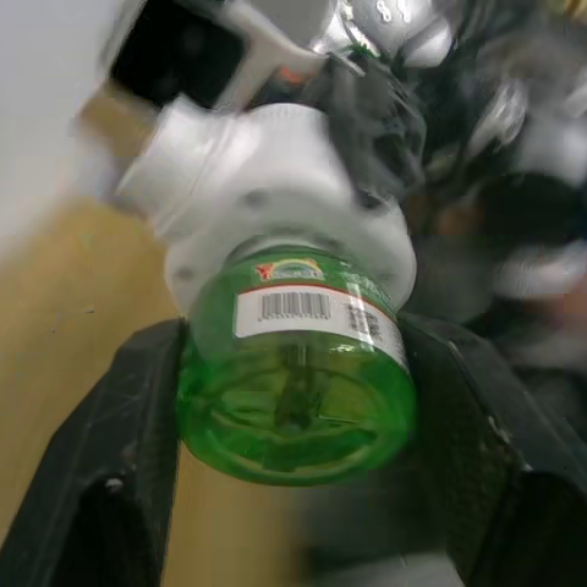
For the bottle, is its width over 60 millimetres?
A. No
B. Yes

A

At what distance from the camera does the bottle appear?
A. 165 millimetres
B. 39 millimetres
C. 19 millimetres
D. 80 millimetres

D

